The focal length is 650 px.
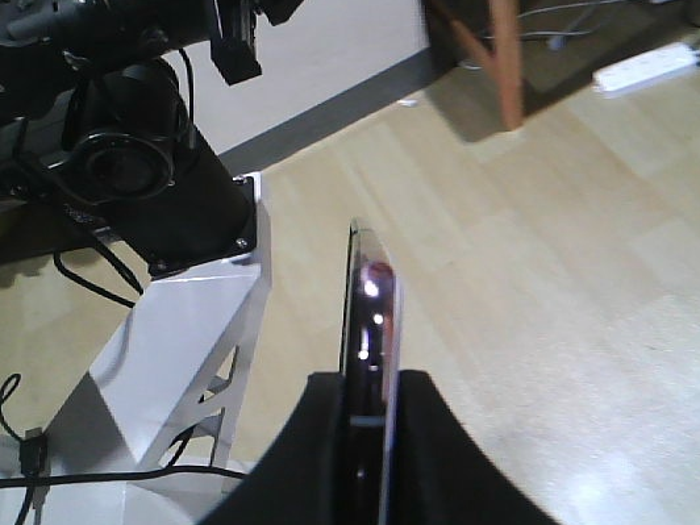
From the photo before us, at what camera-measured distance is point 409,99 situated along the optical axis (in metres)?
1.690

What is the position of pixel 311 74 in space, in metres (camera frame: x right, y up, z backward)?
(-0.093, 0.449, -1.555)

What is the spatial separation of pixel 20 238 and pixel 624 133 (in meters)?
1.542

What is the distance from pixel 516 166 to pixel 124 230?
1169 mm

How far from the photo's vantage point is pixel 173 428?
1.759 ft

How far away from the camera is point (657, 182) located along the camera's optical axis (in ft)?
4.460

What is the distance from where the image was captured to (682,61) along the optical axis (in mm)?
1507

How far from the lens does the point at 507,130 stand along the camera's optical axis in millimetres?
1545

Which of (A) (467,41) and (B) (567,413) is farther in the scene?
(A) (467,41)

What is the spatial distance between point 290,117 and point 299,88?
0.082 m

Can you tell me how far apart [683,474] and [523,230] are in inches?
21.79

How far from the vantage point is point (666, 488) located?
3.421 feet

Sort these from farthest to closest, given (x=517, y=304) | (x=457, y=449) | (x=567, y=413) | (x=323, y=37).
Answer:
1. (x=323, y=37)
2. (x=517, y=304)
3. (x=567, y=413)
4. (x=457, y=449)

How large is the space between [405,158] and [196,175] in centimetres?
117.1

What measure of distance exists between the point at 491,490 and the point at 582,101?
1602mm

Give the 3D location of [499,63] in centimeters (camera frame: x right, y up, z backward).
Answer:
(32.4, 43.2, -140.7)

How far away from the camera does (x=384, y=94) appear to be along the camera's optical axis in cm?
168.0

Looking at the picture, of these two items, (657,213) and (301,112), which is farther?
(301,112)

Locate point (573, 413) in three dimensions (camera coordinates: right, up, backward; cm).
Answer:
(39.3, -26.7, -114.5)

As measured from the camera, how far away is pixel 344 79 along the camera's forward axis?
1603 mm

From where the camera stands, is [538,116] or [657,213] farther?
[538,116]

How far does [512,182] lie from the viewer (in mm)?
1457

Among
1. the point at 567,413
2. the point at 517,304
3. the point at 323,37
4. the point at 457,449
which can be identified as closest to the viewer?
the point at 457,449
